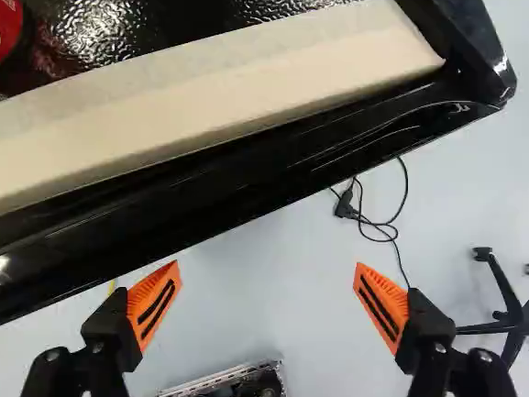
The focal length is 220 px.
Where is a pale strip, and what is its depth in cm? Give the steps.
Position in the image: (97, 125)
Edges: (173, 47), (205, 147)
Apparent size = √((205 - 173)² + (147 - 47)²) = 105 px
Actual size ≈ 5.6 cm
Depth = focal length · actual size / apparent size = 220 · 5.6 / 105 = 11.7 cm
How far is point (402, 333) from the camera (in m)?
0.12
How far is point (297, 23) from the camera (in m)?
0.13
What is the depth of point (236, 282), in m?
0.91
